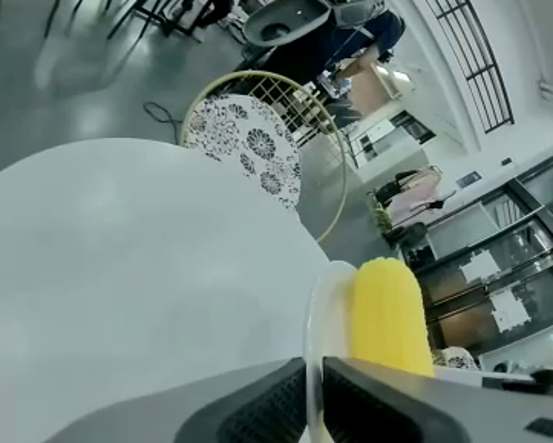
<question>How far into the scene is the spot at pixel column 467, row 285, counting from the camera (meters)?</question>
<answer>2.736 m.</answer>
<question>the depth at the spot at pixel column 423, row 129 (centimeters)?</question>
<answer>481.6 cm.</answer>
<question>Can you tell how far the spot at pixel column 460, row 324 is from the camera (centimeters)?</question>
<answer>249.8 cm.</answer>
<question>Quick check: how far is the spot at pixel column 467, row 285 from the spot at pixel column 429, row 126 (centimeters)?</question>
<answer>391.3 cm.</answer>
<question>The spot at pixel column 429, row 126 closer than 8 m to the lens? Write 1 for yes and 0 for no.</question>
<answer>1</answer>
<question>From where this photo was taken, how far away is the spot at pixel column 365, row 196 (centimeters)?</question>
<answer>431.7 cm.</answer>
